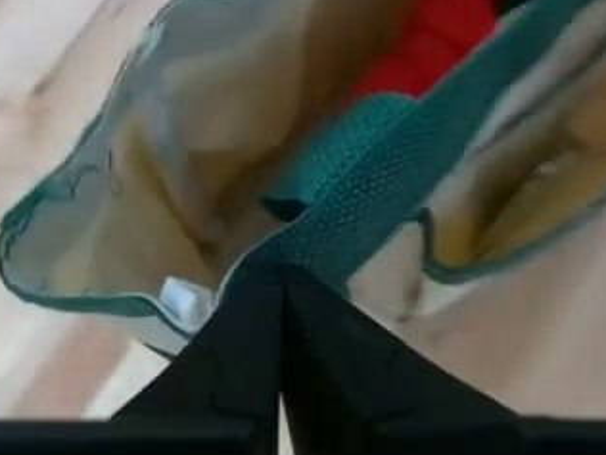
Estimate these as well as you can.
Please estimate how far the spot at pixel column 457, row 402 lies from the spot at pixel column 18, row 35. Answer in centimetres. Best guess: 35 centimetres.
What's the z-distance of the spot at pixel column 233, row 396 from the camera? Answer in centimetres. Estimated at 6 centimetres.
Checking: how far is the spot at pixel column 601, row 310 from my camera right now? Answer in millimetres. Close to 243 millimetres.
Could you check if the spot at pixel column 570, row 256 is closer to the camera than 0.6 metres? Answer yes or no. yes
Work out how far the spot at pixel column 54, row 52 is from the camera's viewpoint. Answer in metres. Looks like 0.33 metres.
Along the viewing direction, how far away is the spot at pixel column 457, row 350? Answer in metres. 0.25 metres from the camera.
